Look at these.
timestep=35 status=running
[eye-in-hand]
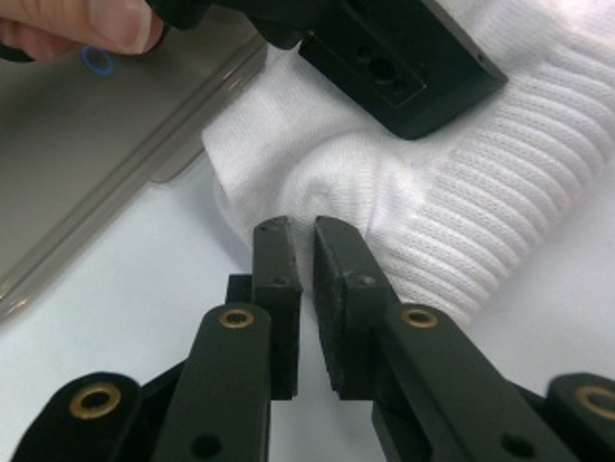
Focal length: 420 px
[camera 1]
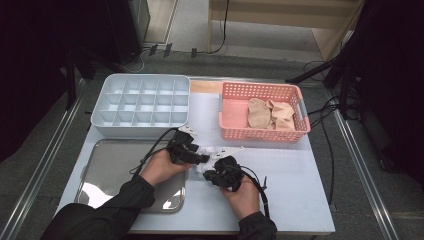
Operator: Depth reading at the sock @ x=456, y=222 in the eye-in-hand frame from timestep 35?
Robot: Roughly 3.3 inches.
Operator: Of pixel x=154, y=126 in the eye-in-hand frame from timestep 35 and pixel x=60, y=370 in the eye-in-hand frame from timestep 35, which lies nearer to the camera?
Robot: Pixel x=60, y=370 in the eye-in-hand frame from timestep 35, by the look of it.
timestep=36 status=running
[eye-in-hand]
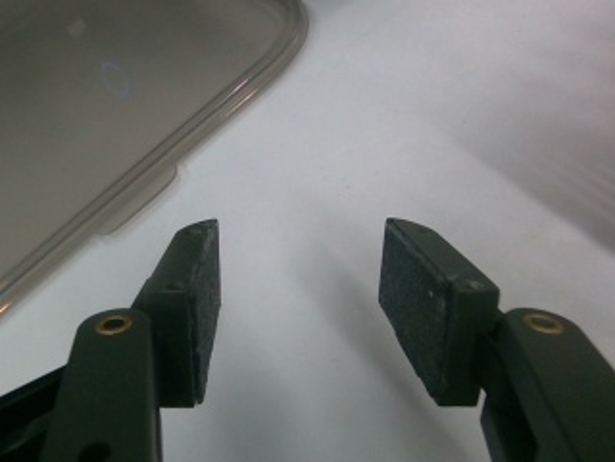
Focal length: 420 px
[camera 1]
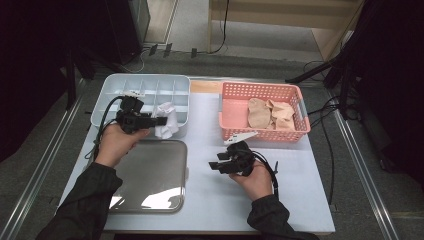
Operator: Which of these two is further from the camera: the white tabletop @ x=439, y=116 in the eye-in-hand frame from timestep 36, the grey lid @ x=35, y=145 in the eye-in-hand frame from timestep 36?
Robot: The grey lid lies farther out.
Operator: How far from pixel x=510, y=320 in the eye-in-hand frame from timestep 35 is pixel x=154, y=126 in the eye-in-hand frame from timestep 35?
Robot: 4.9 inches
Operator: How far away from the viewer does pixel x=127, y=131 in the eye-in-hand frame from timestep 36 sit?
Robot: 7.4 inches from the camera.
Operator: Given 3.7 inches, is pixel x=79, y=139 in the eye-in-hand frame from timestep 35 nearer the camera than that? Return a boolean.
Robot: False
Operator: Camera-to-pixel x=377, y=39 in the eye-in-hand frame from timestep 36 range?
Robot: That's 7.3 inches.
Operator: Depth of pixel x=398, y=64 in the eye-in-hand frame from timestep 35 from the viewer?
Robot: Maybe 2.9 inches.
